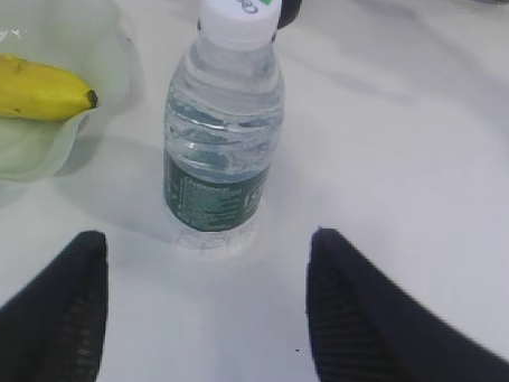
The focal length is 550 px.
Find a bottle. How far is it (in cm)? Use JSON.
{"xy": [225, 96], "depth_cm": 23.8}
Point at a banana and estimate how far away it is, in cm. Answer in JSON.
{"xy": [3, 85], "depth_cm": 35.5}
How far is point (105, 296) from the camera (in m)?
0.117
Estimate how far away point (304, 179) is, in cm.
37.4
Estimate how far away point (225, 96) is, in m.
0.238
